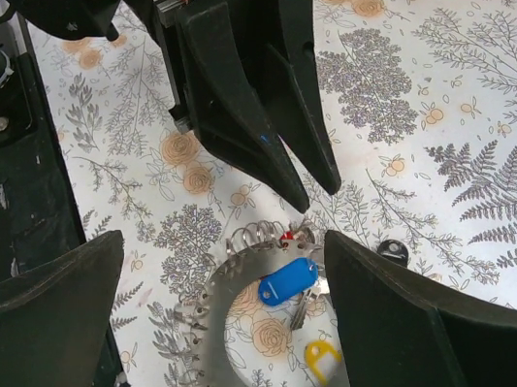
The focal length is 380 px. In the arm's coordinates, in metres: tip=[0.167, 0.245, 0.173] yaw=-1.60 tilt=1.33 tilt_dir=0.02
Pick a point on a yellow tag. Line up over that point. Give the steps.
Yellow tag: pixel (316, 349)
Where the gripper would land: (266, 304)
Gap right in the image ≈ 0.034 m
Gap up in the image ≈ -0.031 m
Image right, in the arm's axes = (cos(yaw), sin(yaw)) = (cos(-1.60), sin(-1.60)) = (-0.029, -1.000)
Image up, in the arm's axes = (-sin(yaw), cos(yaw)) = (1.000, -0.029)
Move = gap right × image right + gap up × image up = 0.034 × (-0.029, -1.000) + (-0.031) × (1.000, -0.029) = (-0.032, -0.033) m
Target = tip + move = (0.167, 0.245) + (-0.032, -0.033) = (0.135, 0.212) m
Distance to move = √((-0.032)² + (-0.033)²) = 0.046 m
Already lined up (within 0.02 m)? 0.046 ≥ 0.02, so no
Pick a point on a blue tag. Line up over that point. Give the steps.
Blue tag: pixel (297, 276)
Where the gripper would land: (266, 304)
Gap right in the image ≈ 0.025 m
Gap up in the image ≈ 0.017 m
Image right, in the arm's axes = (cos(yaw), sin(yaw)) = (cos(-1.60), sin(-1.60)) = (-0.029, -1.000)
Image up, in the arm's axes = (-sin(yaw), cos(yaw)) = (1.000, -0.029)
Move = gap right × image right + gap up × image up = 0.025 × (-0.029, -1.000) + 0.017 × (1.000, -0.029) = (0.016, -0.025) m
Target = tip + move = (0.167, 0.245) + (0.016, -0.025) = (0.183, 0.220) m
Distance to move = √(0.016² + (-0.025)²) = 0.030 m
Already lined up (within 0.02 m)? 0.030 ≥ 0.02, so no
